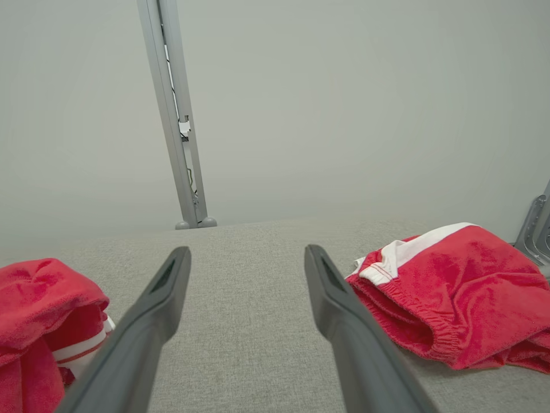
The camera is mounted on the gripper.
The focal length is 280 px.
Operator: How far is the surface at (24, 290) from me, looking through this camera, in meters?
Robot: Around 0.144 meters.
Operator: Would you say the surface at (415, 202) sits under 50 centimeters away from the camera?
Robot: No.
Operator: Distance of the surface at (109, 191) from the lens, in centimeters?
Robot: Around 66.9 centimeters.
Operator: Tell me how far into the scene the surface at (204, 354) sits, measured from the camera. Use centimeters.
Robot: Around 22.4 centimeters.
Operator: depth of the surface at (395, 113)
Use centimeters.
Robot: Around 71.0 centimeters.
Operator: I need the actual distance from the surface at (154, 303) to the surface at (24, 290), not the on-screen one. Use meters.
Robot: Around 0.133 meters.
